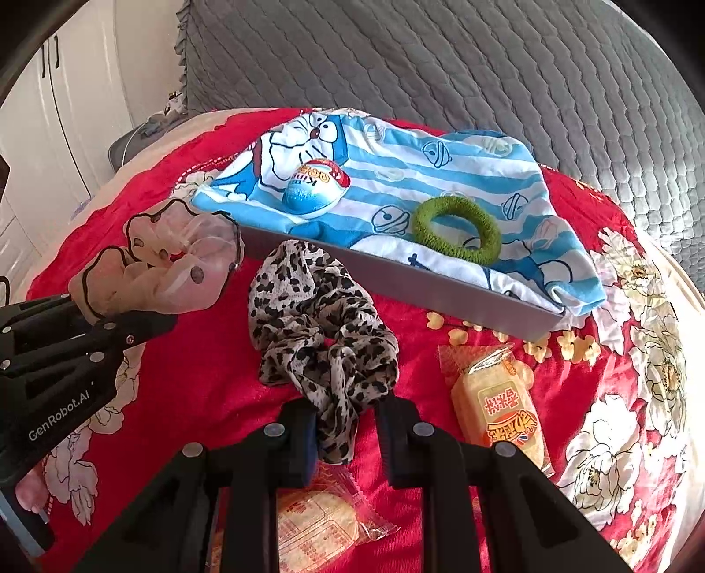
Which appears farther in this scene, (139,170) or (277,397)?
(139,170)

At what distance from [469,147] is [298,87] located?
1.422 ft

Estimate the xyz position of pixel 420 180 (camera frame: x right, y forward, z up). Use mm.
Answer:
(78, 269, 141)

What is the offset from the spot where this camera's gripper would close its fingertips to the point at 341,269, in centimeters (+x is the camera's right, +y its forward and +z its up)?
(-0.6, 0.9, 5.6)

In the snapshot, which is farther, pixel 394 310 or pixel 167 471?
pixel 394 310

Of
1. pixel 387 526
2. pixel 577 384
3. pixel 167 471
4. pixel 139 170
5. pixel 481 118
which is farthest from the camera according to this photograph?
pixel 481 118

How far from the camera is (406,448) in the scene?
71 millimetres

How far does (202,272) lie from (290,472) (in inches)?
4.23

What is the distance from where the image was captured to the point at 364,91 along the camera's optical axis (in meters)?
0.421

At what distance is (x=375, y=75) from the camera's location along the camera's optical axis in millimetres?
389

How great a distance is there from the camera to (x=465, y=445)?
0.071 m

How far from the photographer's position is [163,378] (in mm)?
151

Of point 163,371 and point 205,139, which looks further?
point 205,139

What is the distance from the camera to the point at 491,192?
25.8 cm

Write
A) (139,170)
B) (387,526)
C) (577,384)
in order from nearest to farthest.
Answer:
1. (387,526)
2. (577,384)
3. (139,170)

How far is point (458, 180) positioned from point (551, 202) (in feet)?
0.461

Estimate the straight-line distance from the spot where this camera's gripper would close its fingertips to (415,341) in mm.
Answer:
56

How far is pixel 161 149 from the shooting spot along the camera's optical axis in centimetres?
37.0

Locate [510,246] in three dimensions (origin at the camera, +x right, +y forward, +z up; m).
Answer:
(0.143, 0.208, 0.055)

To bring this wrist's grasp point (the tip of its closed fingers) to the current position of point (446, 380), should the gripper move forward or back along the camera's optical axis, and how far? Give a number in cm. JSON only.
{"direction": "forward", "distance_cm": 2.2}

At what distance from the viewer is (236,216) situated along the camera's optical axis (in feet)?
0.588

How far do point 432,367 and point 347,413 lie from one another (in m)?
0.084

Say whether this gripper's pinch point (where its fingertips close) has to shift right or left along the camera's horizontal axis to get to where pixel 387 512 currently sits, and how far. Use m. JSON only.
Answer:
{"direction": "right", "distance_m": 0.019}

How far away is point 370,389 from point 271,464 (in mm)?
44

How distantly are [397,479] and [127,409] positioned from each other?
19.1 cm

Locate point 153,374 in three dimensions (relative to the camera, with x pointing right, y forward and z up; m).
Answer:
(-0.141, 0.152, -0.048)

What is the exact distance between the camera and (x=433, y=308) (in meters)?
0.181
